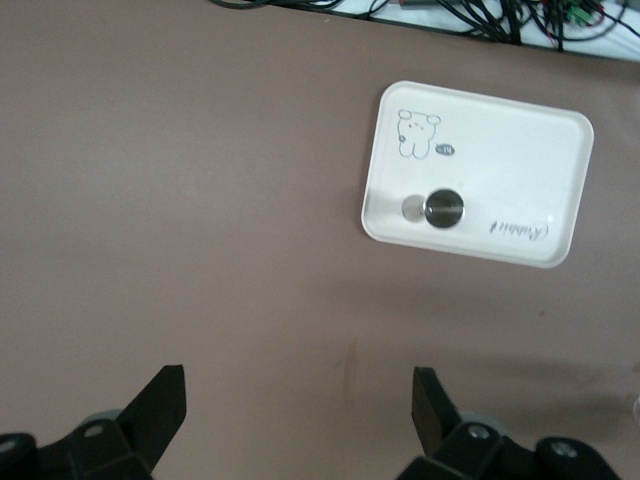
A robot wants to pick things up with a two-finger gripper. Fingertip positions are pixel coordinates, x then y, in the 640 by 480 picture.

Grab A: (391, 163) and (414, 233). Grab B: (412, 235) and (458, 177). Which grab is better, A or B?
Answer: B

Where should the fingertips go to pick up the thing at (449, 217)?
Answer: [[435, 235], [438, 181]]

